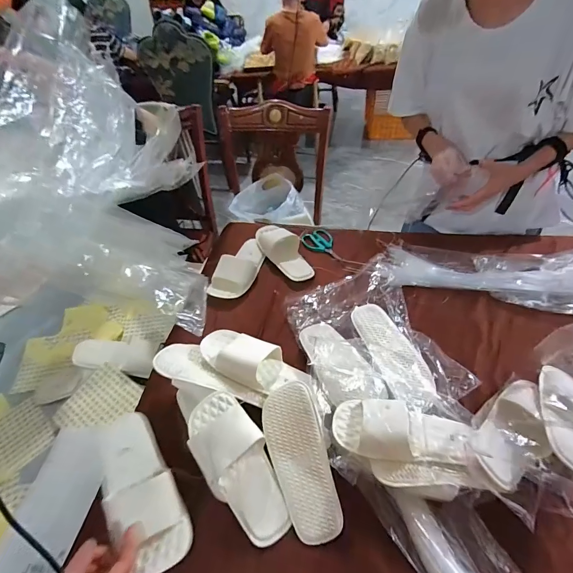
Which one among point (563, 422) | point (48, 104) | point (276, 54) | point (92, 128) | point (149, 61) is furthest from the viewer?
point (276, 54)

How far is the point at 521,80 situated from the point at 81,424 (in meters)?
1.174

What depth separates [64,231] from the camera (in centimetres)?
35.9

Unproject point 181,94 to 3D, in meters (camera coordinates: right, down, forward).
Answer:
(-0.650, -1.185, 2.059)

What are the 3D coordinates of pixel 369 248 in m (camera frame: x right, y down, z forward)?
(0.231, -0.107, 0.928)

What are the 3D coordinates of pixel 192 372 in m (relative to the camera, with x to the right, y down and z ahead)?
(-0.175, 0.160, 0.619)

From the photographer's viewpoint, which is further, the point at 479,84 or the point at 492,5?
the point at 479,84

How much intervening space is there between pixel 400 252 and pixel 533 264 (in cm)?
31.9

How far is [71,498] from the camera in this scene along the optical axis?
59.0 centimetres

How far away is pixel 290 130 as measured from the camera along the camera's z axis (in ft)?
4.210

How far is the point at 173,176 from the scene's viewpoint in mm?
525

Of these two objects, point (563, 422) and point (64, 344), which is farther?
point (64, 344)

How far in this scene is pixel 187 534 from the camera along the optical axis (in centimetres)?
50.4

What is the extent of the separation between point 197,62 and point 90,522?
7.112 ft

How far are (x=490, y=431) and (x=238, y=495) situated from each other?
1.355 feet

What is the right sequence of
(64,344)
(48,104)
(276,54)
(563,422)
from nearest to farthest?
(48,104), (563,422), (64,344), (276,54)

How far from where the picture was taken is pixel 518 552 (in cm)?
50.5

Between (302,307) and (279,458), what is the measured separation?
335 millimetres

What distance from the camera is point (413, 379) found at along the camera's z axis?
0.603 m

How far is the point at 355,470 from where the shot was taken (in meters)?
0.508

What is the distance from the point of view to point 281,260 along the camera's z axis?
0.898 meters

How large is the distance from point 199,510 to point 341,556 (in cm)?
22.5

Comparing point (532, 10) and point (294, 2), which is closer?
point (532, 10)
